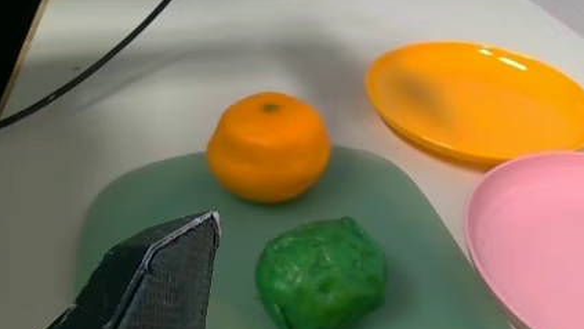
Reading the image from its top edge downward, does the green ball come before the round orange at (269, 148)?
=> no
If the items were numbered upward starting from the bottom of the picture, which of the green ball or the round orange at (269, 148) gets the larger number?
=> the round orange
